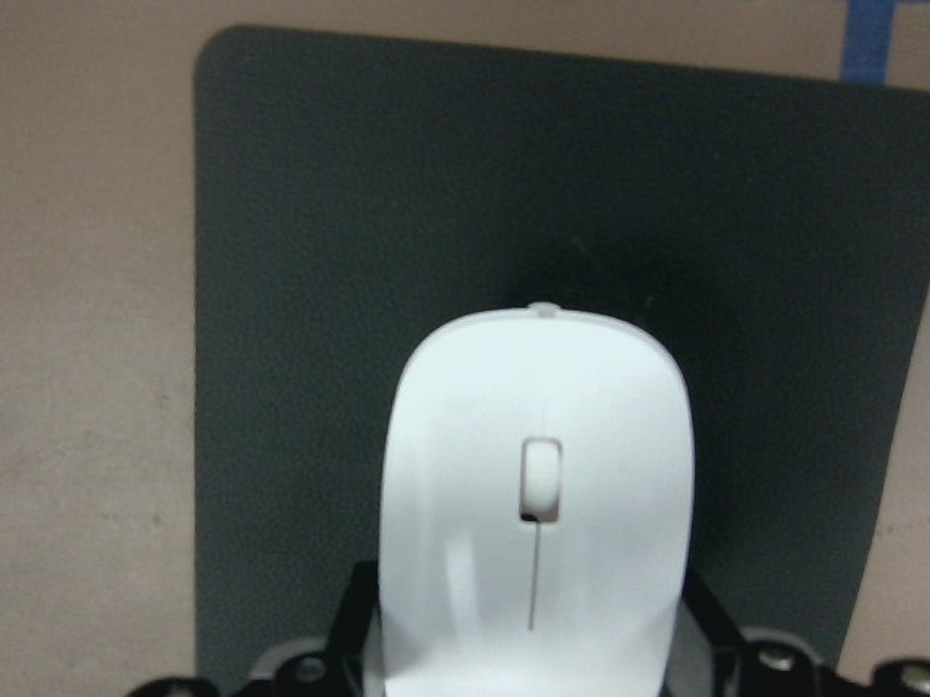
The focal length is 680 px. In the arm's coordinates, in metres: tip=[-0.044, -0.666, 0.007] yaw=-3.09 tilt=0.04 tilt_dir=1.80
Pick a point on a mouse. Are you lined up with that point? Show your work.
Mouse: pixel (535, 494)
Going straight down, the gripper lands at: (517, 591)
Offset right in the image ≈ 0.003 m
Offset up in the image ≈ 0.031 m
Image right, in the arm's axes = (cos(yaw), sin(yaw)) = (cos(-3.09), sin(-3.09)) = (-0.999, -0.052)
Image up, in the arm's axes = (-sin(yaw), cos(yaw)) = (0.052, -0.999)
Move = offset right × image right + offset up × image up = 0.003 × (-0.999, -0.052) + 0.031 × (0.052, -0.999) = (-0.001, -0.031) m
New position = tip + move = (-0.044, -0.666) + (-0.001, -0.031) = (-0.045, -0.697) m
Distance to move = √((-0.001)² + (-0.031)²) = 0.031 m
Lined up (within 0.02 m)? 0.031 ≥ 0.02, so no
